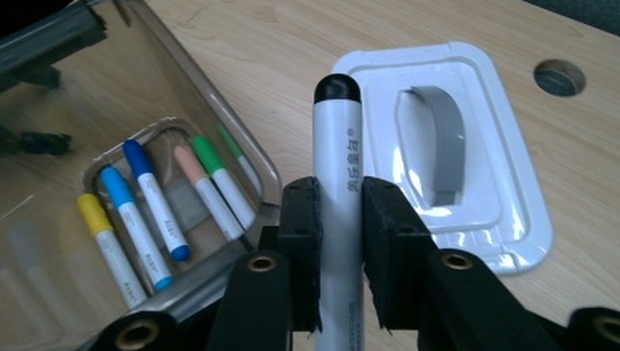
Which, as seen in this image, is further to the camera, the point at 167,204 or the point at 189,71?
the point at 167,204

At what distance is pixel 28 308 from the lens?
0.290m

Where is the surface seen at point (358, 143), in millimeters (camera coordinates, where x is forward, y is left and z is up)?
(103, -14, 9)

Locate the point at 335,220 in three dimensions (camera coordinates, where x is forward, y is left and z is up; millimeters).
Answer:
(95, -7, -12)

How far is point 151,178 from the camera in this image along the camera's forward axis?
0.313 metres

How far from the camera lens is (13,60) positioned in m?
0.254

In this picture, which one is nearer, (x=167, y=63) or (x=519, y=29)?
(x=167, y=63)

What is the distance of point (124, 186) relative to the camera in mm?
312

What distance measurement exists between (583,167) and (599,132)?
4.4 centimetres

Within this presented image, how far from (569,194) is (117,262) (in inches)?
15.23

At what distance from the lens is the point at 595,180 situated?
30.5cm

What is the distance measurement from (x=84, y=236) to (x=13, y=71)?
14.5 cm

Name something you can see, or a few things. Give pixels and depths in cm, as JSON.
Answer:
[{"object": "black cap", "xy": [337, 88], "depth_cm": 10.3}, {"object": "white lid", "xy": [500, 189], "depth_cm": 29.9}, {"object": "container", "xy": [212, 108], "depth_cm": 20.7}]

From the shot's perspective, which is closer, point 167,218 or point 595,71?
point 167,218

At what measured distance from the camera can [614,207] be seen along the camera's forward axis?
0.293 metres

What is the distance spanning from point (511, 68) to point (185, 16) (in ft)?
1.247

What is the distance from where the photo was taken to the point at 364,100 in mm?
349

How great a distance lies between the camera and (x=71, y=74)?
0.947ft
